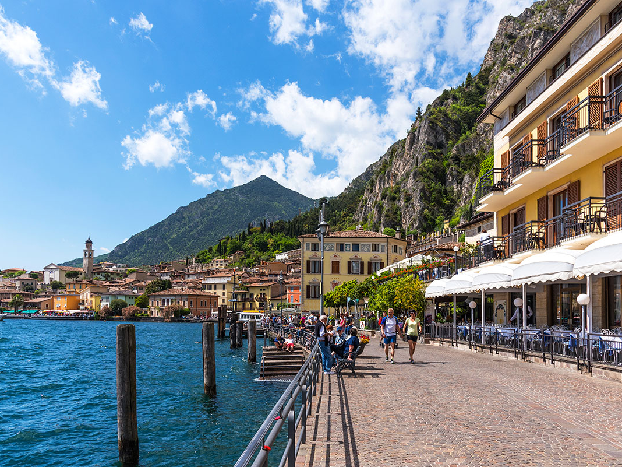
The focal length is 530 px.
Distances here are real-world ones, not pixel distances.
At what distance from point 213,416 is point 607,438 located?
1267cm

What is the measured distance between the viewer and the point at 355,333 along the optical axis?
15239 mm

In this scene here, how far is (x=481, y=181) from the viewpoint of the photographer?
97.7 ft

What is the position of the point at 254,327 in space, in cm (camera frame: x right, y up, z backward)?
(-341, -573, -3244)

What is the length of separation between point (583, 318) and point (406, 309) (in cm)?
1552

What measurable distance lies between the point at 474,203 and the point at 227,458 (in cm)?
2179

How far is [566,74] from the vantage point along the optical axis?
20.2 m

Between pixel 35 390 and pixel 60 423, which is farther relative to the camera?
pixel 35 390

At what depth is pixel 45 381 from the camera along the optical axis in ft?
88.7

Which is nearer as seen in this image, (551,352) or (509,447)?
(509,447)

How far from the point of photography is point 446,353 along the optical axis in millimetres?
21546

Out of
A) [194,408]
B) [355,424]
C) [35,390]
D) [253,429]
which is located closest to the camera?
[355,424]

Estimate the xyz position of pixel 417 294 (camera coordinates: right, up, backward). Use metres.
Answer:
(5.78, -3.29, -28.98)

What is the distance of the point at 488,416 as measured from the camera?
8647mm

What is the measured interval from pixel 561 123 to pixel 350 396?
14715 mm

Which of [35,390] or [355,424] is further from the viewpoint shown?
[35,390]

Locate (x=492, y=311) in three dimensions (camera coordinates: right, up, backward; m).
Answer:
(10.29, -4.41, -30.10)

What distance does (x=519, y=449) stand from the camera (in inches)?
264

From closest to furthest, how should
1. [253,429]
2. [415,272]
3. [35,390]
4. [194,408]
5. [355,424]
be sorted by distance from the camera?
[355,424], [253,429], [194,408], [35,390], [415,272]

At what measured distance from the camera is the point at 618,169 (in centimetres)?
1736

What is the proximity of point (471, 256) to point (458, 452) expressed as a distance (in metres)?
22.6

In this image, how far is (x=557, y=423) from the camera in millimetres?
8115

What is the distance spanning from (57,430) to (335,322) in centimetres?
3049
